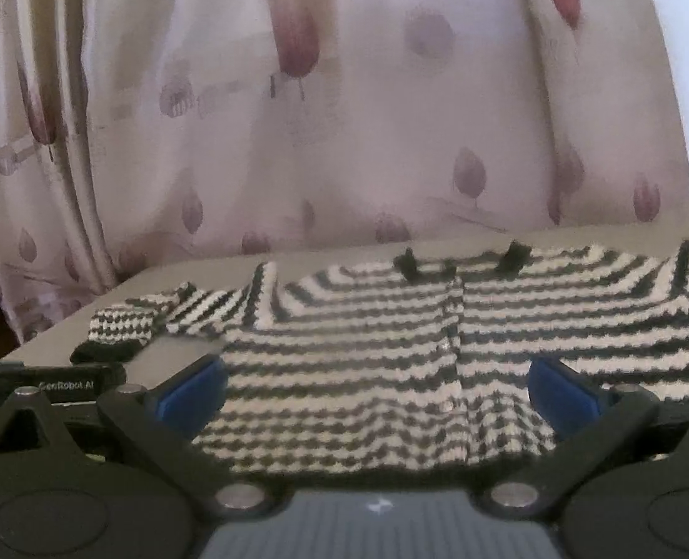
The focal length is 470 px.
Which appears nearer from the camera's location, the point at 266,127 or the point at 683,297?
the point at 683,297

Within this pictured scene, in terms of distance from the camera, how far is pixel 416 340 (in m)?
0.43

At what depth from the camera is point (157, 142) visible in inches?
32.55

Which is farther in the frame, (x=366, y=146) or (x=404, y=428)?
(x=366, y=146)

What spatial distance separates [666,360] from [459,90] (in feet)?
1.70

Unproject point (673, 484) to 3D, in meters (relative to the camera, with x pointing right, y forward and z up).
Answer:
(0.046, 0.050, -0.030)

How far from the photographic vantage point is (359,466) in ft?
0.92

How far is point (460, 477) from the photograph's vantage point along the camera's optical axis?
0.24 metres

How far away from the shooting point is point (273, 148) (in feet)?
2.57

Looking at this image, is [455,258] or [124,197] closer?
[455,258]

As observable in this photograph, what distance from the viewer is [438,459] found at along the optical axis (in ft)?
0.86

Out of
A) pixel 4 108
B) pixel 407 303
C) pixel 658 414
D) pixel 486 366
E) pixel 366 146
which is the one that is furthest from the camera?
pixel 4 108

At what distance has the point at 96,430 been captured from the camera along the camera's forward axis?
0.08m

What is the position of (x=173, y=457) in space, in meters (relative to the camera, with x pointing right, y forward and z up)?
(-0.028, 0.069, -0.029)

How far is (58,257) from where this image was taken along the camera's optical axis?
38.70 inches

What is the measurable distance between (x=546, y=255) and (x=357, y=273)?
0.25m

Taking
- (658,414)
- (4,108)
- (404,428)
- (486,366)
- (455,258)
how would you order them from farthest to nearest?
(4,108) > (455,258) > (486,366) > (404,428) > (658,414)

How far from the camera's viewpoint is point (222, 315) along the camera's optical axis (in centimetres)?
57.9

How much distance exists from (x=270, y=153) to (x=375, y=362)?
50.7 cm

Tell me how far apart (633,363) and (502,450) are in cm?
14.3

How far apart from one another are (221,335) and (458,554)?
495mm

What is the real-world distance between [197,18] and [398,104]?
0.41 metres

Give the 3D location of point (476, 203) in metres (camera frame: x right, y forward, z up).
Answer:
(0.211, 0.725, 0.123)
